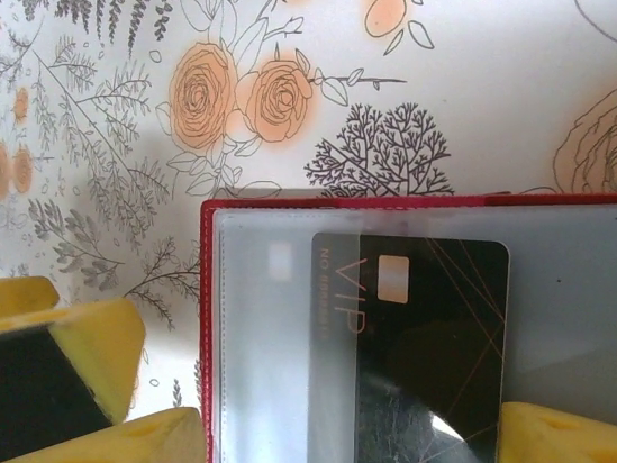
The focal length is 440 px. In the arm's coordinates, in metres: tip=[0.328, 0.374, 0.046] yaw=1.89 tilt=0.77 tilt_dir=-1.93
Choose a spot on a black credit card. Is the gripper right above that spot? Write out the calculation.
Black credit card: pixel (432, 360)
Spot straight below the gripper: (392, 403)
Gap right in the image ~ 0.011 m
Gap up in the image ~ 0.012 m
Image right, in the arm's axes = (cos(yaw), sin(yaw)) = (cos(1.89), sin(1.89)) = (-0.314, 0.949)
Image up, in the arm's axes = (-sin(yaw), cos(yaw)) = (-0.949, -0.314)
Move = gap right * image right + gap up * image up = 0.011 * (-0.314, 0.949) + 0.012 * (-0.949, -0.314) = (-0.015, 0.007) m
New position = tip + move = (0.328, 0.374) + (-0.015, 0.007) = (0.313, 0.381) m
Distance to move = sqrt((-0.015)**2 + 0.007**2) = 0.017 m
Lined up (within 0.02 m)? 0.017 < 0.02, so yes
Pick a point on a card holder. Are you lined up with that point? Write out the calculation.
Card holder: pixel (454, 200)
Spot straight below the gripper: (392, 403)
Gap right in the image ~ 0.014 m
Gap up in the image ~ 0.049 m
Image right, in the arm's axes = (cos(yaw), sin(yaw)) = (cos(1.89), sin(1.89)) = (-0.314, 0.949)
Image up, in the arm's axes = (-sin(yaw), cos(yaw)) = (-0.949, -0.314)
Move = gap right * image right + gap up * image up = 0.014 * (-0.314, 0.949) + 0.049 * (-0.949, -0.314) = (-0.051, -0.002) m
New position = tip + move = (0.328, 0.374) + (-0.051, -0.002) = (0.277, 0.372) m
Distance to move = sqrt((-0.051)**2 + (-0.002)**2) = 0.051 m
Lined up (within 0.02 m)? 0.051 >= 0.02, so no
